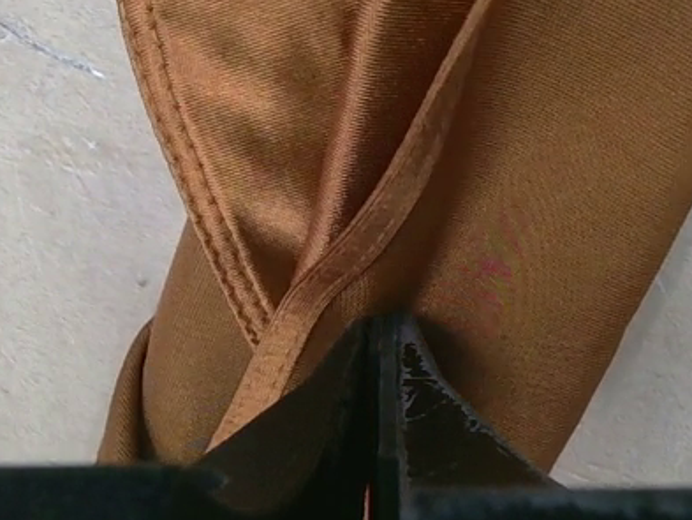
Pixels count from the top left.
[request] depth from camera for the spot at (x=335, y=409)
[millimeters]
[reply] 99
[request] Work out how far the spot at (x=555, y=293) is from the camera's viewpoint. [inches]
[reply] 5.4
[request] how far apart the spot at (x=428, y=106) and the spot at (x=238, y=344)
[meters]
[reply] 0.065
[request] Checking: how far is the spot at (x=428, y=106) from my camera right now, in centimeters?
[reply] 12.7
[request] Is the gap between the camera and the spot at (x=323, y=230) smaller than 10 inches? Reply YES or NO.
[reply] YES
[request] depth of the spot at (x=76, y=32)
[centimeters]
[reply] 15.4
